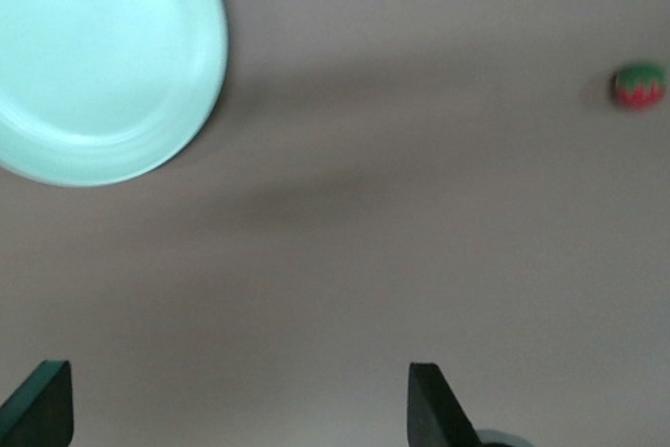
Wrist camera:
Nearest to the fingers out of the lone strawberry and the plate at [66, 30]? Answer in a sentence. Looking at the lone strawberry and the plate, the one closer to the robot's fingers is the plate.
